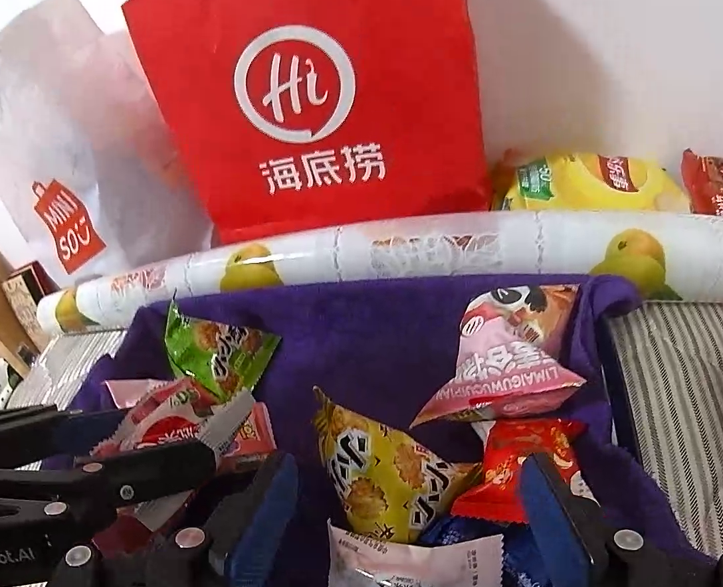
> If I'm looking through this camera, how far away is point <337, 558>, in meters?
0.130
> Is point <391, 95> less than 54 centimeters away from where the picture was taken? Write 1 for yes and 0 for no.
1
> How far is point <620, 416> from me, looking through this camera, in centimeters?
15.0
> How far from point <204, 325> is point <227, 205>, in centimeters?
12.0
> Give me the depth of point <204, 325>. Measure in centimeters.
24.3
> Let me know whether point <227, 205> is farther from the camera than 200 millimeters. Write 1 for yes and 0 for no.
1
